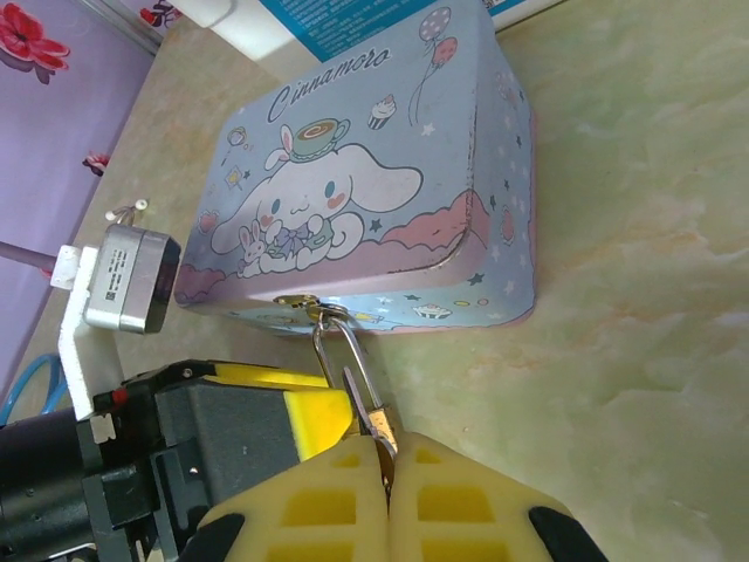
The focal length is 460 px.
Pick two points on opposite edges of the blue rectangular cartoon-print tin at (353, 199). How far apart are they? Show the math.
Actual span ≈ 13.6 cm
Edge pixels: (350, 50), (356, 327)
Span in pixels = sqrt((356 - 350)^2 + (327 - 50)^2) = 277 px
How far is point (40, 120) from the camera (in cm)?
65.5
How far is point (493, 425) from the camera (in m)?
0.195
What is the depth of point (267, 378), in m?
0.234
